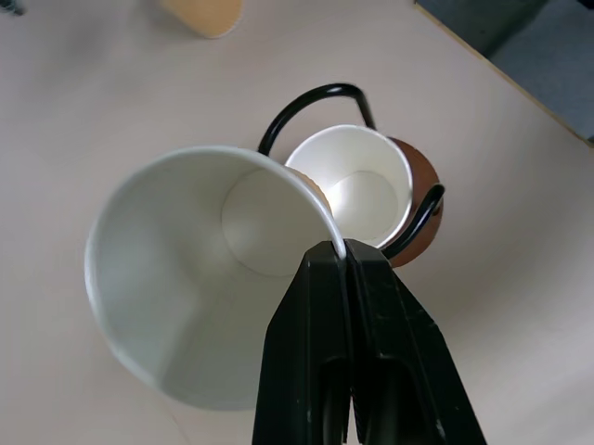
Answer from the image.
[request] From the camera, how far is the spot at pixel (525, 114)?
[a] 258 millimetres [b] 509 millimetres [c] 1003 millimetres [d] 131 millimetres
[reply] [a] 258 millimetres
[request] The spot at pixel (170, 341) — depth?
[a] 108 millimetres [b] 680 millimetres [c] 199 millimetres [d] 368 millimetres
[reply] [a] 108 millimetres
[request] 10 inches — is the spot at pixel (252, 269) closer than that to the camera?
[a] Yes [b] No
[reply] [a] Yes
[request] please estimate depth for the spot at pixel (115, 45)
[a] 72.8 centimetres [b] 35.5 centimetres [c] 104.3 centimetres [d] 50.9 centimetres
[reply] [b] 35.5 centimetres
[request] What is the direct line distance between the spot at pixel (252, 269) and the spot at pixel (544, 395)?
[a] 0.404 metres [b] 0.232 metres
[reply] [b] 0.232 metres
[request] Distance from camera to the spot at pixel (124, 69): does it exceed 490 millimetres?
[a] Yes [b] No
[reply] [b] No
